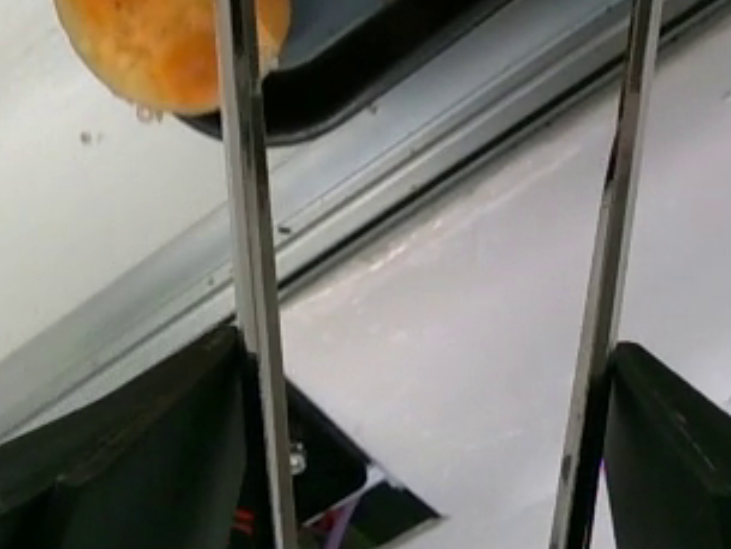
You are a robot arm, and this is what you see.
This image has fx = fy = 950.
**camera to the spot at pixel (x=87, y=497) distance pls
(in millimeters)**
Estimated at 89 mm.

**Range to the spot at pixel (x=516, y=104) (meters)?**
0.302 m.

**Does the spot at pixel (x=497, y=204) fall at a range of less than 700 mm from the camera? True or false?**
True

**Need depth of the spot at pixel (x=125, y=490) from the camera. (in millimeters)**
Close to 99 mm.

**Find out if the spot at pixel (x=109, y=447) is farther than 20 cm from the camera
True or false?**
False

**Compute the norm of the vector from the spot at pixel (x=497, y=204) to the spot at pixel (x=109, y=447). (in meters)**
Roughly 0.238 m in a straight line.

